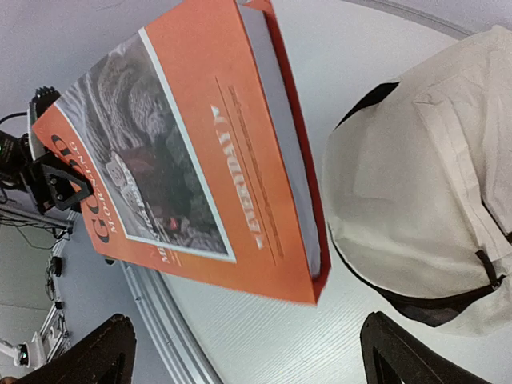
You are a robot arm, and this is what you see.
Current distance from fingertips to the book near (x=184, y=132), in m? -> 0.100
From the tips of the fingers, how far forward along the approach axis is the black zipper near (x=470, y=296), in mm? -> 84
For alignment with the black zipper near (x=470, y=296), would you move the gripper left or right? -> right
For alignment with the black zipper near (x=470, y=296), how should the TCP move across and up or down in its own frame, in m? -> right: 0.237 / down: 0.111
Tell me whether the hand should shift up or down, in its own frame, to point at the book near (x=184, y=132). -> up
